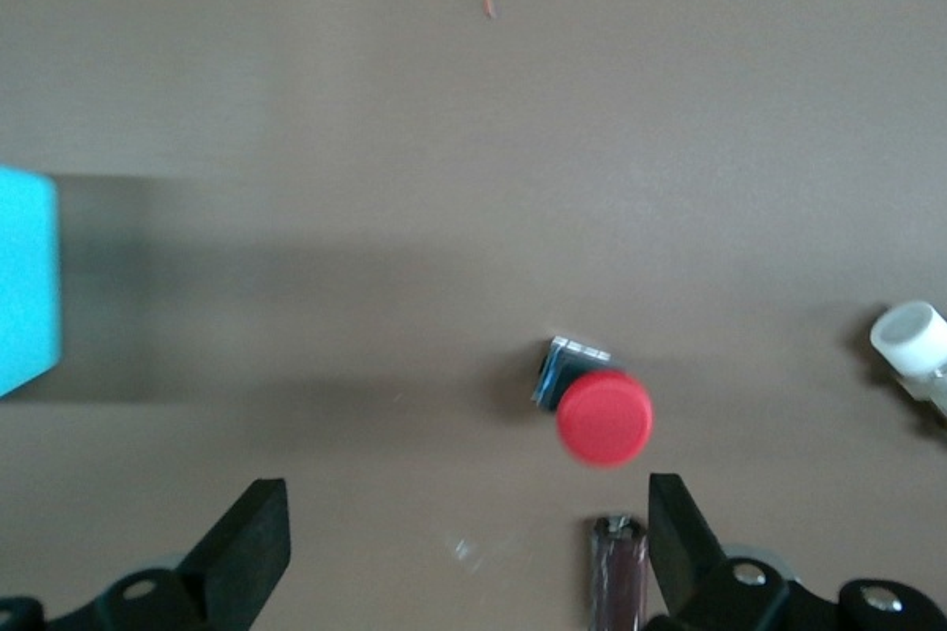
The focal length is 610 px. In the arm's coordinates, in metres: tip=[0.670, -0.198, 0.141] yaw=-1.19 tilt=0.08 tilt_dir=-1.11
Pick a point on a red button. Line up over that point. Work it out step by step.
Red button: at (605, 410)
Where the gripper would land: (468, 359)
Error right in the picture ≈ 0.052 m
Error up in the picture ≈ -0.004 m
Picture right, in the arm's axes = (cos(yaw), sin(yaw)) = (cos(-1.19), sin(-1.19)) = (0.372, -0.928)
Picture up, in the arm's axes = (-sin(yaw), cos(yaw)) = (0.928, 0.372)
Move = error right × picture right + error up × picture up = 0.052 × (0.372, -0.928) + (-0.004) × (0.928, 0.372) = (0.016, -0.050) m
Goal = tip + move = (0.670, -0.198) + (0.016, -0.050) = (0.686, -0.248) m
Length of the move = √(0.016² + (-0.050)²) = 0.052 m
Lined up before moving (within 0.02 m)? 0.052 ≥ 0.02, so no
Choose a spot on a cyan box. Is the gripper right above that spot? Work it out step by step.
Cyan box: at (29, 220)
Where the gripper would land: (468, 359)
Error right in the picture ≈ -0.190 m
Error up in the picture ≈ 0.075 m
Picture right, in the arm's axes = (cos(yaw), sin(yaw)) = (cos(-1.19), sin(-1.19)) = (0.372, -0.928)
Picture up, in the arm's axes = (-sin(yaw), cos(yaw)) = (0.928, 0.372)
Move = error right × picture right + error up × picture up = -0.190 × (0.372, -0.928) + 0.075 × (0.928, 0.372) = (-0.001, 0.204) m
Goal = tip + move = (0.670, -0.198) + (-0.001, 0.204) = (0.669, 0.006) m
Length of the move = √((-0.001)² + 0.204²) = 0.204 m
Lined up (within 0.02 m)? 0.204 ≥ 0.02, so no
